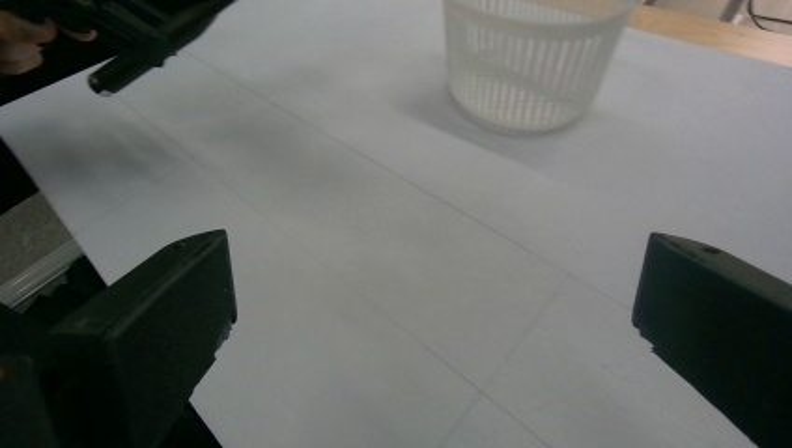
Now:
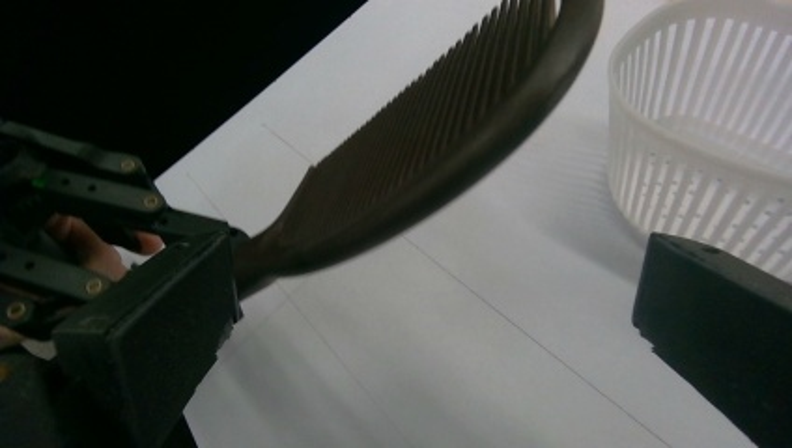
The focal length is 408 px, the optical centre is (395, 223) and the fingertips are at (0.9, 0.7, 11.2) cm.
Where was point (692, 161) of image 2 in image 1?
[509, 29]
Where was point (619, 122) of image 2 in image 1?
[454, 20]
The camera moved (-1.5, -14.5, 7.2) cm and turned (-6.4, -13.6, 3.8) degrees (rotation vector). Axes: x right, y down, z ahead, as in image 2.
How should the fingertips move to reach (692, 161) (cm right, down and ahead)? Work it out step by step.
Same point in image 1: (509, 29)
Lens distortion: small
With the camera's turn undone = (509, 29) rotated by (6.4, 13.6, -3.8) degrees = (618, -67)
Disparity in y = -67 − 161 = -228 px
Pixels from centre = -67 − 223 = -290 px
Depth = (focal length × move down − pixels from centre × move ahead) ÷ disparity = (408 × (-14.5) − (-290) × 7.2) ÷ (-228) = (-5916 − (-2088)) ÷ (-228) = -3828 ÷ (-228) = 16.8 cm
Right of the camera ≈ 12.4 cm
Down from the camera ≈ -2.6 cm
From the fingertips = (right, down, depth) − fingertips = (12.4, -2.6, 16.8) − (0.9, 0.7, 11.2) = (11.5, -3.3, 5.6) cm
Would the fingertips close on that exact spot? no
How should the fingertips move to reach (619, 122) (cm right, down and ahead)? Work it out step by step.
Same point in image 1: (454, 20)
Lens distortion: small
With the camera's turn undone = (454, 20) rotated by (6.4, 13.6, -3.8) degrees = (549, -64)
Disparity in y = -64 − 122 = -186 px
Pixels from centre = -64 − 223 = -287 px
Depth = (focal length × move down − pixels from centre × move ahead) ÷ disparity = (408 × (-14.5) − (-287) × 7.2) ÷ (-186) = (-5916 − (-2066.4)) ÷ (-186) = -3849.6 ÷ (-186) = 20.7 cm
Right of the camera ≈ 11.5 cm
Down from the camera ≈ -5.2 cm
From the fingertips = (right, down, depth) − fingertips = (11.5, -5.2, 20.7) − (0.9, 0.7, 11.2) = (10.6, -5.9, 9.5) cm
Would the fingertips close on that exact spot? no
